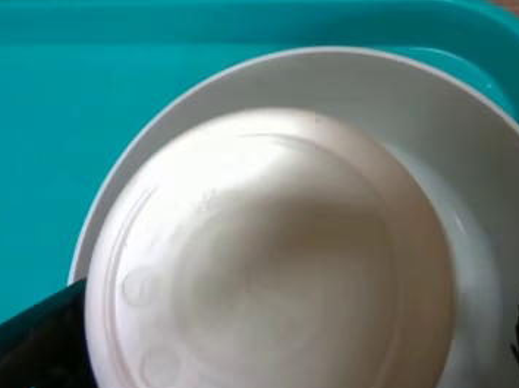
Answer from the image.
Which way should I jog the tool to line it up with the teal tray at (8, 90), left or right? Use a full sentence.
With respect to the fingers, the teal tray at (8, 90) is located on the left.
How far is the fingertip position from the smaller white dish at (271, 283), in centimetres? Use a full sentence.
From the end effector fingertips to the smaller white dish at (271, 283) it is 2.2 cm.
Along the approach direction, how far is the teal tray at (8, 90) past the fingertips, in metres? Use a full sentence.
Along the gripper's pointing direction, the teal tray at (8, 90) lies ahead of the fingertips by 0.112 m.
